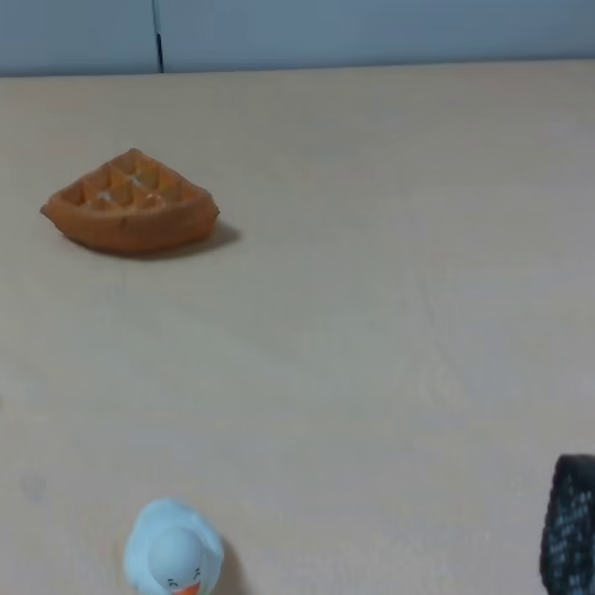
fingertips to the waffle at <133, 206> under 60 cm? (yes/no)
Yes.
